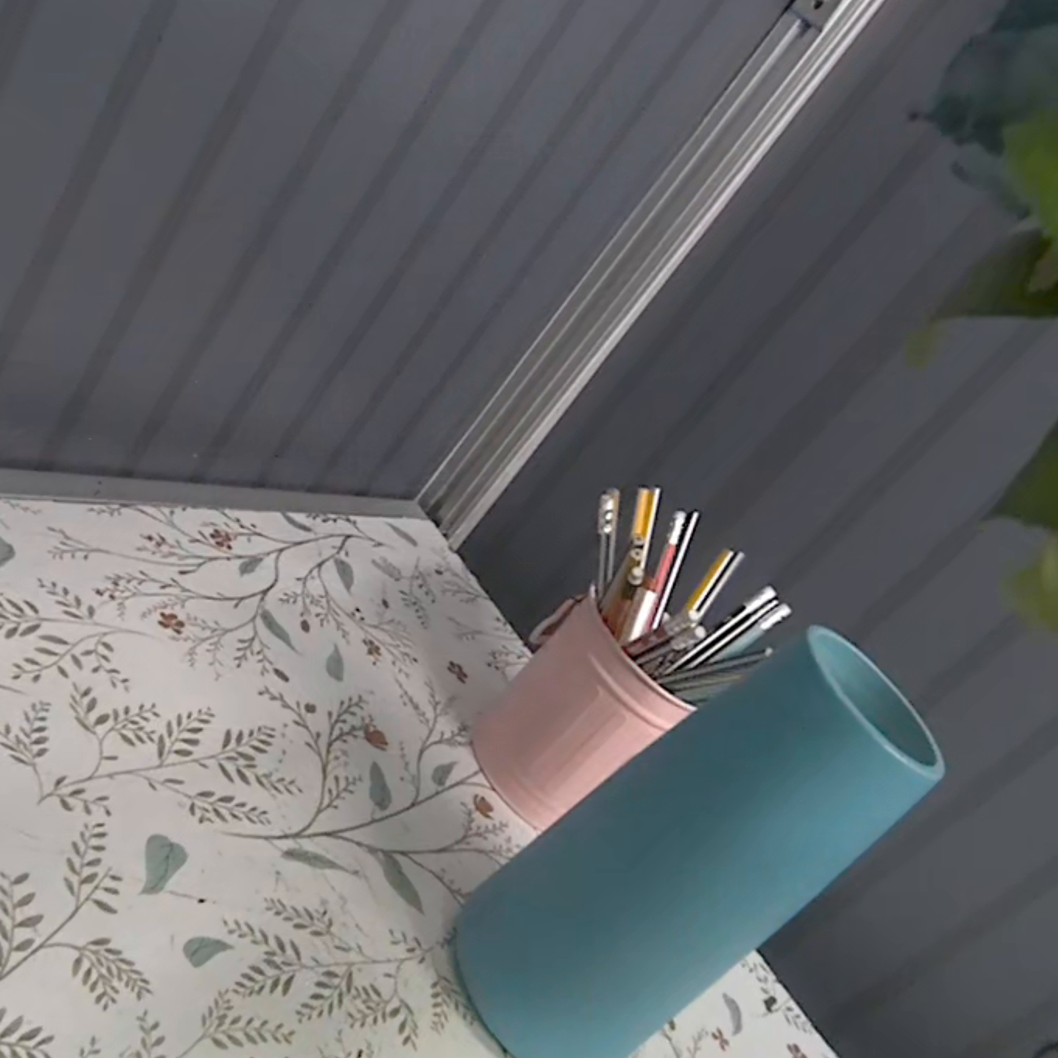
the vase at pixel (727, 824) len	218 mm
